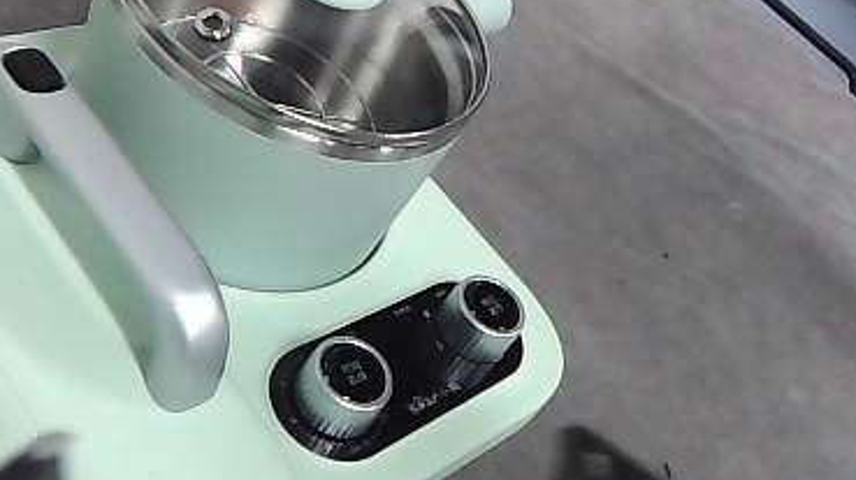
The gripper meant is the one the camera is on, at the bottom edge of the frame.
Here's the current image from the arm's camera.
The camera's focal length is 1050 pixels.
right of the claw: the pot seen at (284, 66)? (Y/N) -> N
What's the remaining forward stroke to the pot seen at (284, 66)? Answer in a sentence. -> The gripper's remaining advance to be level with the pot seen at (284, 66) is 292mm.
